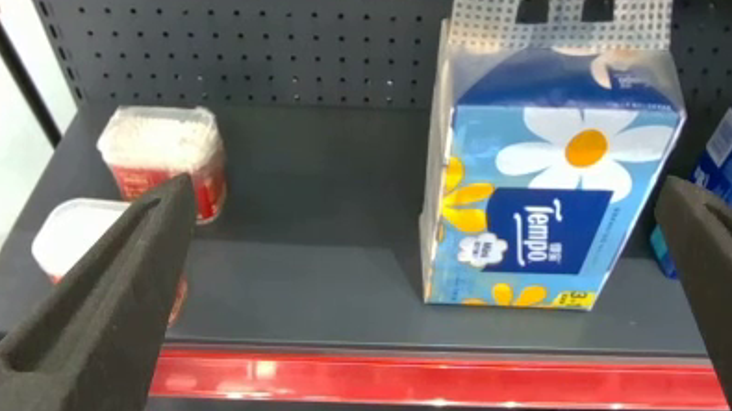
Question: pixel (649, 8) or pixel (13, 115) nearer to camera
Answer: Pixel (649, 8)

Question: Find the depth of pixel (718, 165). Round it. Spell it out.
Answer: Forty-two centimetres

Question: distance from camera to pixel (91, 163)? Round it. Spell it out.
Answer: Fifty-eight centimetres

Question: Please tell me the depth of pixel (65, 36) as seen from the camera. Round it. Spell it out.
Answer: Sixty-one centimetres

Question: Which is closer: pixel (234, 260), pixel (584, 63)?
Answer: Pixel (584, 63)

